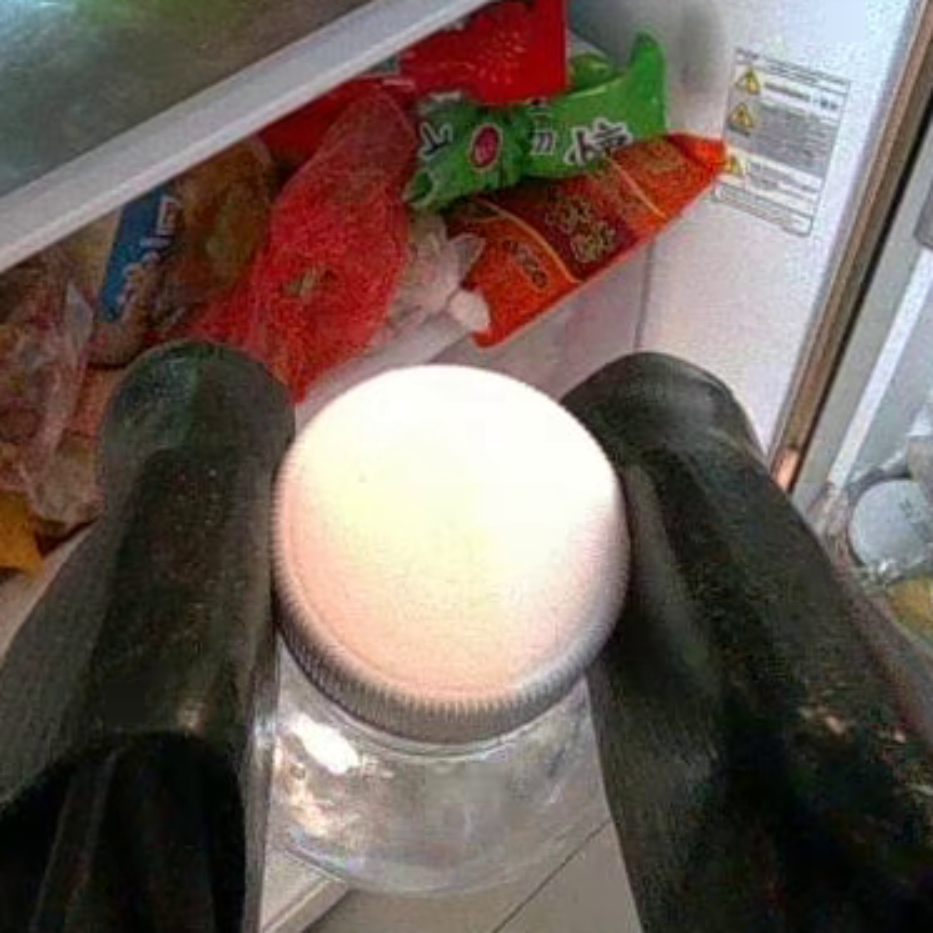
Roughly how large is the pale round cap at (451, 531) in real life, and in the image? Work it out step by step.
Actual size: about 2.9 cm
Edges: (451, 366), (451, 741)
Apparent size = 741 - 366 = 375 px
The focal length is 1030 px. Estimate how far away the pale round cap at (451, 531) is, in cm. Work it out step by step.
Distance from the camera = focal length * actual size / apparent size = 1030 * 2.9 / 375 = 8.0 cm
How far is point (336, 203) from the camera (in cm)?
57.2
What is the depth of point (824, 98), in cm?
60.5
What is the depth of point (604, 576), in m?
0.076
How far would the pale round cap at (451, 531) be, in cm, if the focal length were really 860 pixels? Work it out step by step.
Distance from the camera = focal length * actual size / apparent size = 860 * 2.9 / 375 = 6.7 cm
